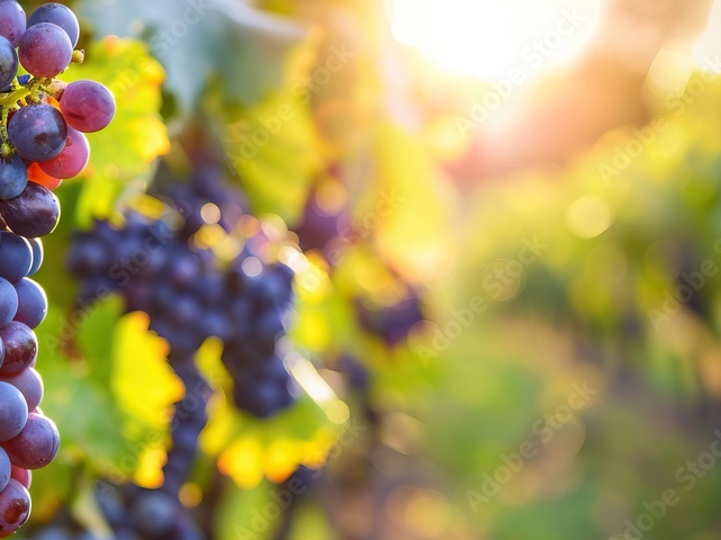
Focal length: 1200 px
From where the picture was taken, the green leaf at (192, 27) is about 66.5 cm away.
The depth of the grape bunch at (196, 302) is 72.4 cm.
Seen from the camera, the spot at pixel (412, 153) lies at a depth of 83.4 cm.
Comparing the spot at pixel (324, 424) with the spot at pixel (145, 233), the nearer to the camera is the spot at pixel (145, 233).
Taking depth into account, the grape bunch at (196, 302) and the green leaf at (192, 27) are 16.6 cm apart.
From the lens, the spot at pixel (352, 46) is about 81.6 cm away.
